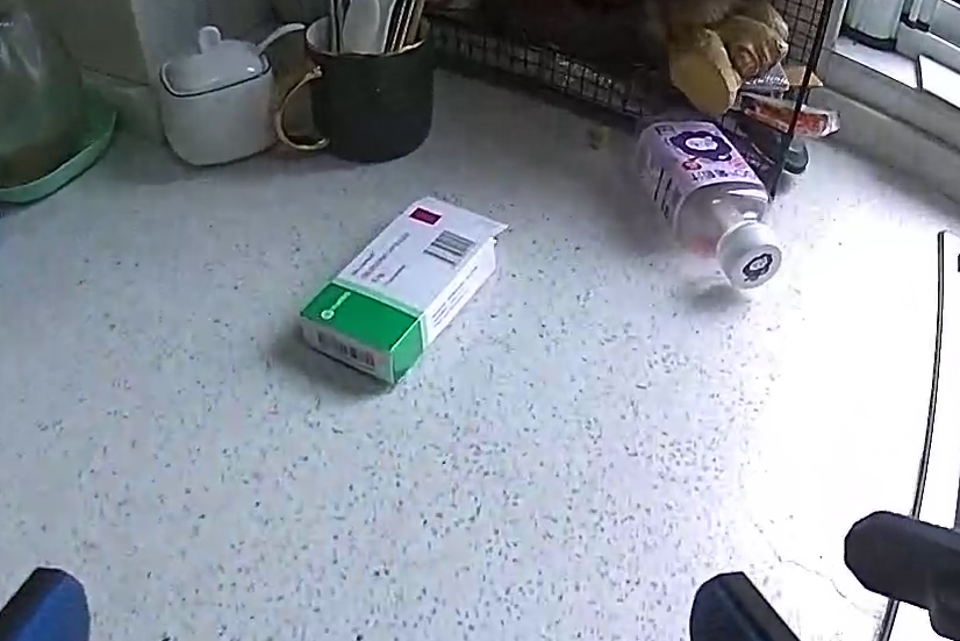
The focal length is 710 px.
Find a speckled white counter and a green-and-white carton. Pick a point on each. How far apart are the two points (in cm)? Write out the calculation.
Speckled white counter: pixel (256, 514), depth ≈ 31.5 cm
Green-and-white carton: pixel (401, 291), depth ≈ 36.4 cm
Offset across the image ≈ 12.5 cm
Depth offset = 36.4 - 31.5 = 4.9 cm
Straight-line distance = sqrt(offset across the image^2 + depth offset^2) = sqrt(12.5^2 + 4.9^2) = 13.4 cm
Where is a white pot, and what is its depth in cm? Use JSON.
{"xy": [215, 107], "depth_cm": 44.7}
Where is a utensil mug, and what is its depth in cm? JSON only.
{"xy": [366, 95], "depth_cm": 44.2}
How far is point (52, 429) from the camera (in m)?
0.348
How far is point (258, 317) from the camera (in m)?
0.394
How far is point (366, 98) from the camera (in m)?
0.444
